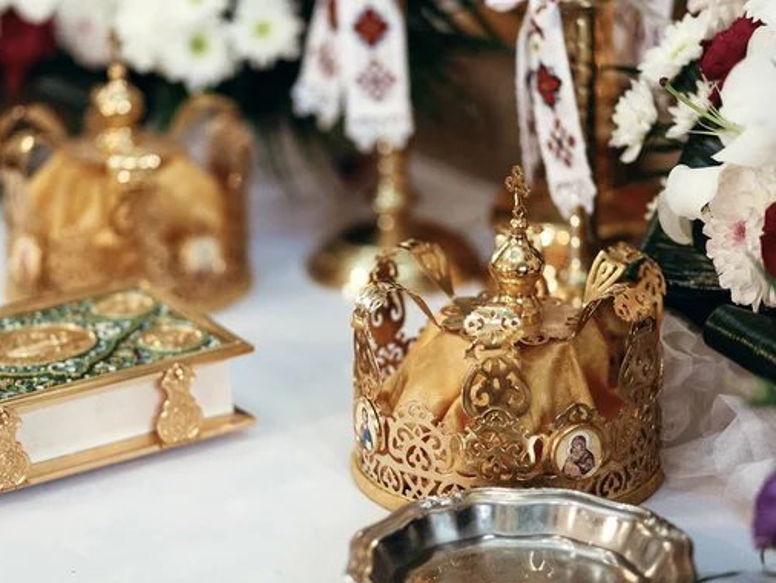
Query: Compare the depth of the white flower at column 634, row 120 and the red flower at column 22, row 48; which is closer to the camera?
Options: the red flower | the white flower
Result: the white flower
Query: how far away is the decorative metal clasp at column 3, row 454 from the camera in this shot
Options: 141 cm | 259 cm
Result: 141 cm
Query: From the camera's point of view, which is nearer: the gold candlestick at column 388, row 233 or the gold orb finial at column 519, row 261?
Options: the gold candlestick | the gold orb finial
Result: the gold orb finial
Query: I want to know how far the point at column 514, row 368 is from the camera.
Options: 432 cm | 777 cm | 241 cm | 134 cm
Result: 134 cm
Query: I need to know if the point at column 609, row 224 is closer than 300 cm to the camera.
Options: No | Yes
Result: Yes
Query: How far apart are the gold orb finial at column 519, row 261 and the point at column 514, row 368 in real space, point to point?
Options: 3 cm | 7 cm
Result: 7 cm
Query: Measure the straight-line distance from the red flower at column 22, row 48 to the decorative metal clasp at column 3, row 454.
Options: 32 cm | 60 cm
Result: 60 cm
